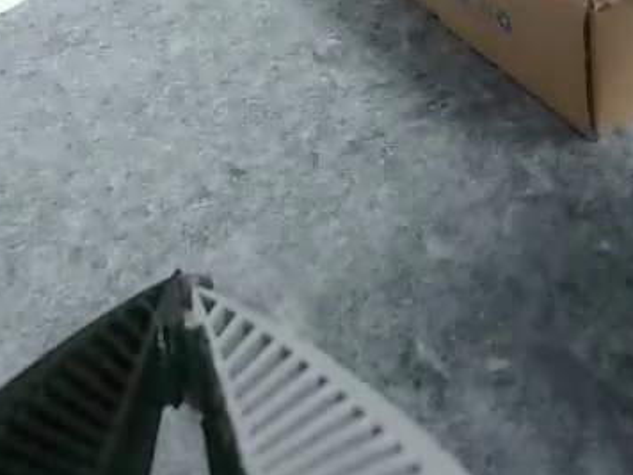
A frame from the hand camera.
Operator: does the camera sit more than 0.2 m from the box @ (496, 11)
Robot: Yes.
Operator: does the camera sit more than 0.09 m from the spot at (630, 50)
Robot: Yes.
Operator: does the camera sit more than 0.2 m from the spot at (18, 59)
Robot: Yes.
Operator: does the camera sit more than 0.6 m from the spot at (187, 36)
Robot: No.
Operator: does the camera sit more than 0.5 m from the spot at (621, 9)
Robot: No.
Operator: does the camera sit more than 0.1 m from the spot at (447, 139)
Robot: Yes.
